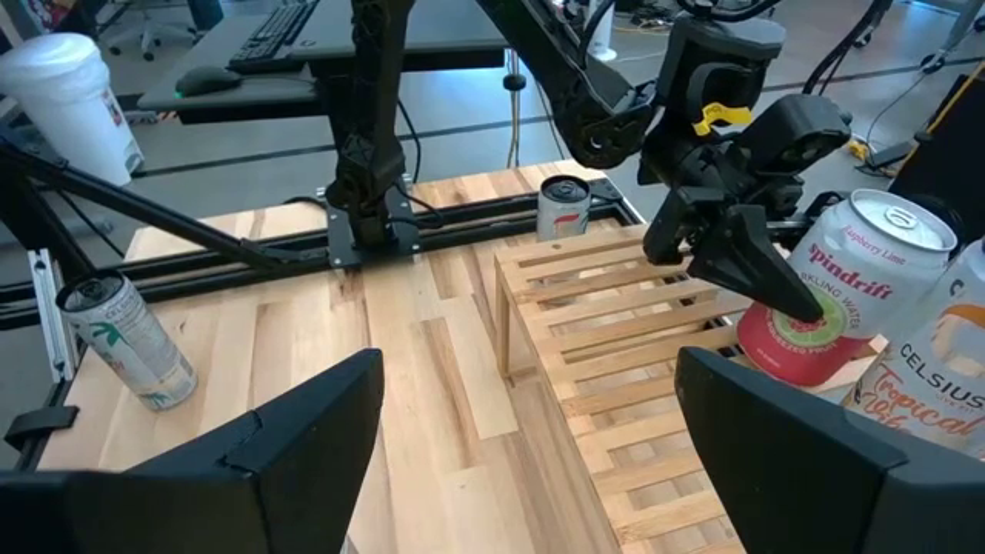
Q: Say how far the tool tip is from the white-and-red Spindrift raspberry lime can near <825, 285>. Tell me briefly.
A: I estimate 24.9 centimeters.
